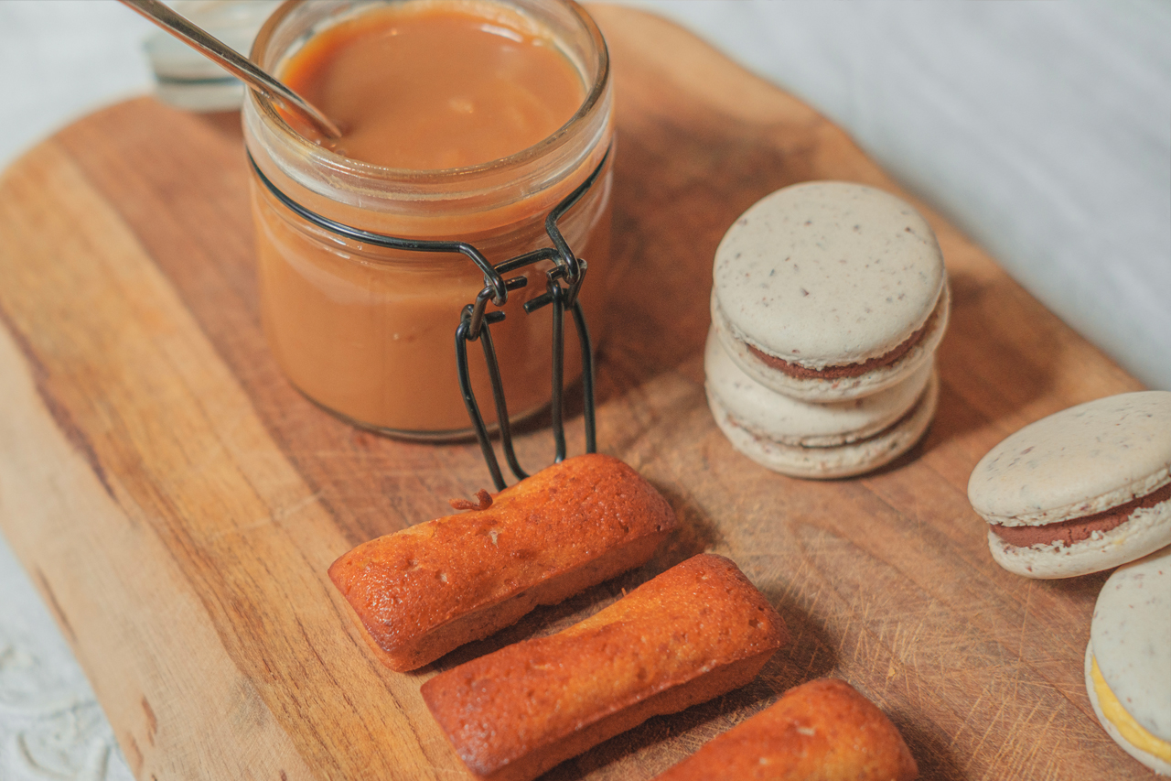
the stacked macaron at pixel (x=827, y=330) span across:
4.5 centimetres.
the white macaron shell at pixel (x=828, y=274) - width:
4.5 centimetres.
